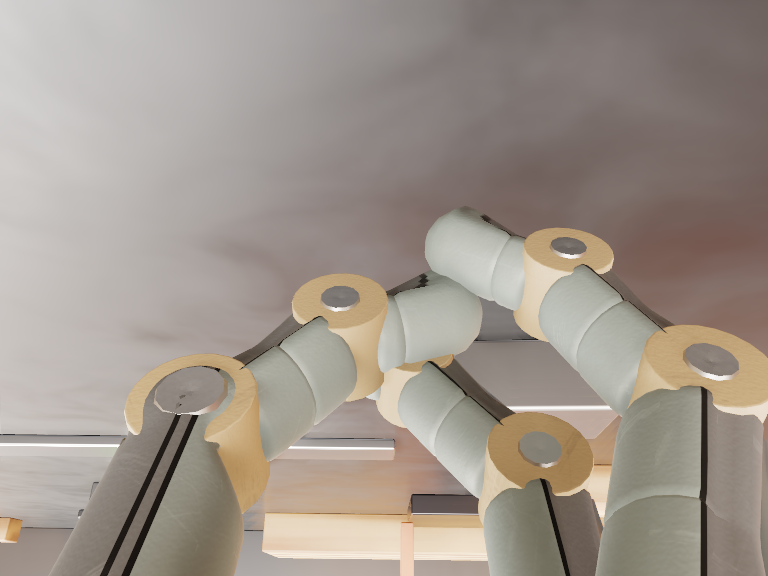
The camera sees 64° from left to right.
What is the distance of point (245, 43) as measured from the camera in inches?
4.72

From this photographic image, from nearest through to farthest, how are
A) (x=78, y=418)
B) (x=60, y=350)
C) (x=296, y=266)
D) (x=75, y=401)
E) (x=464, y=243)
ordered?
(x=464, y=243) < (x=296, y=266) < (x=60, y=350) < (x=75, y=401) < (x=78, y=418)

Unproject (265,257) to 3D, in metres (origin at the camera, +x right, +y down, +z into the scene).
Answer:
(-0.037, -0.010, 0.195)

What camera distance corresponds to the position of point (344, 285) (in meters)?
0.102

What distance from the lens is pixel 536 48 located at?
0.394 feet

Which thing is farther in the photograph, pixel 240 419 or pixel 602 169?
pixel 602 169

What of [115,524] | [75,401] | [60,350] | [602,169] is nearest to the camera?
[115,524]

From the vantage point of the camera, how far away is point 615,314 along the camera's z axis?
0.269 feet

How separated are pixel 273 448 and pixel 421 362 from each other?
1.15 inches

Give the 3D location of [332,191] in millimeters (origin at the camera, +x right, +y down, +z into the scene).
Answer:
(-14, -25, 163)

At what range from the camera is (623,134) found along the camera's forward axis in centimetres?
14.2

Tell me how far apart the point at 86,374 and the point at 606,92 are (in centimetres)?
26.9

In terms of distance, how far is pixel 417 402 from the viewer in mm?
99

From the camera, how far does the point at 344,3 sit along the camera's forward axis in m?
0.112

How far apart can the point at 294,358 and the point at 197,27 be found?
69mm

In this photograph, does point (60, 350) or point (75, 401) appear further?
point (75, 401)

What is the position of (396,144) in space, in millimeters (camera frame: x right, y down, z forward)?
(3, -34, 146)

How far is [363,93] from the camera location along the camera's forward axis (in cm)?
13.1

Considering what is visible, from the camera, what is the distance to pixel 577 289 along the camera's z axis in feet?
0.287

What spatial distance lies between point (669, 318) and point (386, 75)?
6.32 inches

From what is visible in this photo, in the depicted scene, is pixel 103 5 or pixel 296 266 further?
pixel 296 266

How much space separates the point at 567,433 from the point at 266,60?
0.295 feet

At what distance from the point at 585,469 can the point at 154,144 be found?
0.119 m
